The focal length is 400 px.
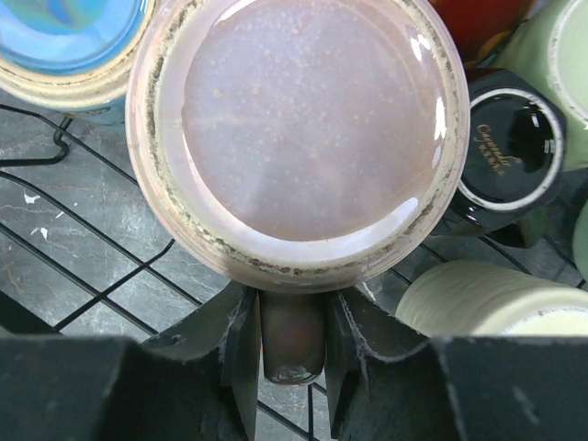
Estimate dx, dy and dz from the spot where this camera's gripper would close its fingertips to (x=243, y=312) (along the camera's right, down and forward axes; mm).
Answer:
(-11, 4, -57)

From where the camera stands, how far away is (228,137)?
92 mm

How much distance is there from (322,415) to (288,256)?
24.9cm

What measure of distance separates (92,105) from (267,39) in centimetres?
8.6

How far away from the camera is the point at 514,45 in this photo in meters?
0.194

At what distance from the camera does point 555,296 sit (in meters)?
0.179

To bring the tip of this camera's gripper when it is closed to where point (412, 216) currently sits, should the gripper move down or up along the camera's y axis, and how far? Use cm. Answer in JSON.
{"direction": "up", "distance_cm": 1.8}

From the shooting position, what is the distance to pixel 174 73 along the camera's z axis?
91mm

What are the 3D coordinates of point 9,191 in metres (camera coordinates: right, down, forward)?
(-0.198, -0.020, 0.276)

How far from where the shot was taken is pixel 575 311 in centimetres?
17.8

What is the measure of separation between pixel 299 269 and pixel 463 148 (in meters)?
0.050

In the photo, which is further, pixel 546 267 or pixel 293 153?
pixel 546 267

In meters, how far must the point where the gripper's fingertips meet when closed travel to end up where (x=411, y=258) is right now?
0.157

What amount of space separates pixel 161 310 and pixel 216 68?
23.4 centimetres

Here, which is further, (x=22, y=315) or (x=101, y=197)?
(x=101, y=197)

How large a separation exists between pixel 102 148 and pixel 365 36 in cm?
23.6

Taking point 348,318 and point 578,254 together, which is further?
point 578,254

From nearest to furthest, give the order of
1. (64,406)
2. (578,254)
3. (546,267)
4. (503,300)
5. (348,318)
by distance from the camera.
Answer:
(64,406) < (348,318) < (503,300) < (578,254) < (546,267)

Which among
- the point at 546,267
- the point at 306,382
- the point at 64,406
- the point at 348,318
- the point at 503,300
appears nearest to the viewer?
the point at 64,406

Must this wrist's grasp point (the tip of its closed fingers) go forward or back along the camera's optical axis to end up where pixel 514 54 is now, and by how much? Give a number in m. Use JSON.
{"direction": "forward", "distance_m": 0.041}

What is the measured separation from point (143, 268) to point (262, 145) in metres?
0.216

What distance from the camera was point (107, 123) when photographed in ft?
0.571

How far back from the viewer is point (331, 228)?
9.3 centimetres

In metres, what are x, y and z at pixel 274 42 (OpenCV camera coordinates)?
(-0.005, -0.041, 0.092)

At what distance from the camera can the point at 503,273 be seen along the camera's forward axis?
213 millimetres

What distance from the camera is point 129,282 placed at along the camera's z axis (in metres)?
0.285

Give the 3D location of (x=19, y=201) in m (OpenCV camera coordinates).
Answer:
(-0.192, -0.013, 0.277)
